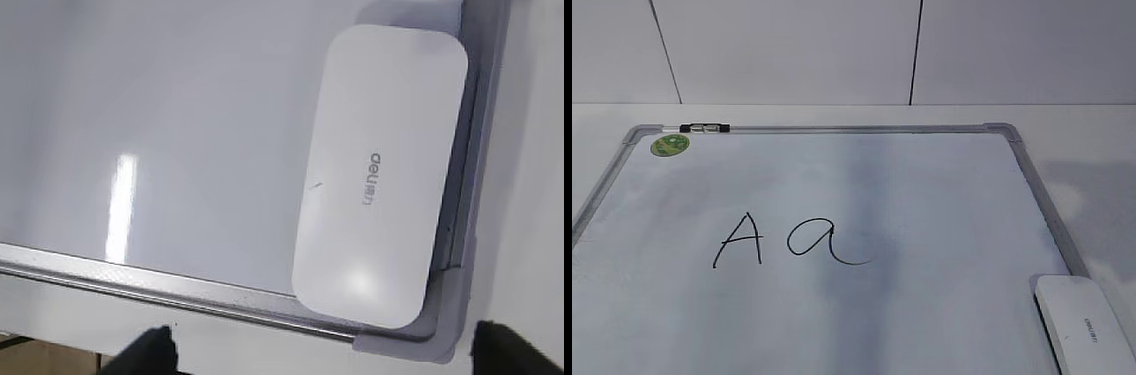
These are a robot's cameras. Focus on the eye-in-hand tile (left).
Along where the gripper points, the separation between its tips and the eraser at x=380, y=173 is 14.2 centimeters.
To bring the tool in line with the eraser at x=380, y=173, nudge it right.
